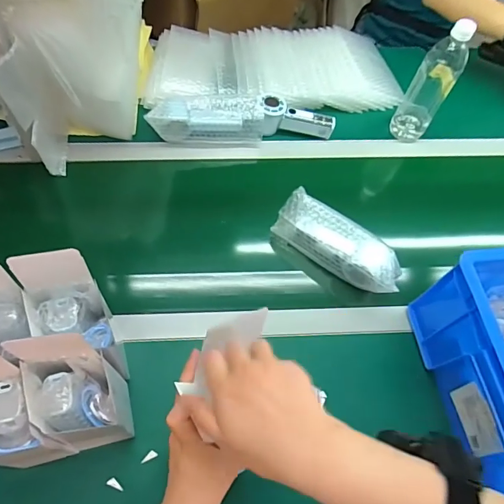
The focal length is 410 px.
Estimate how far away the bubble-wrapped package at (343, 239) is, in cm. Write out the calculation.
Opposite edges: (279, 210), (398, 290)
Real span ≈ 23.0 cm
Span in pixels = sqrt((398 - 279)^2 + (290 - 210)^2) = 143 px
Depth = focal length * real span / span in pixels = 410 * 23.0 / 143 = 65.9 cm
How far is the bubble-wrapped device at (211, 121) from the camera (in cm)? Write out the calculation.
Opposite edges: (145, 119), (263, 121)
Real span ≈ 22.5 cm
Span in pixels = sqrt((263 - 145)^2 + (121 - 119)^2) = 118 px
Depth = focal length * real span / span in pixels = 410 * 22.5 / 118 = 78.2 cm
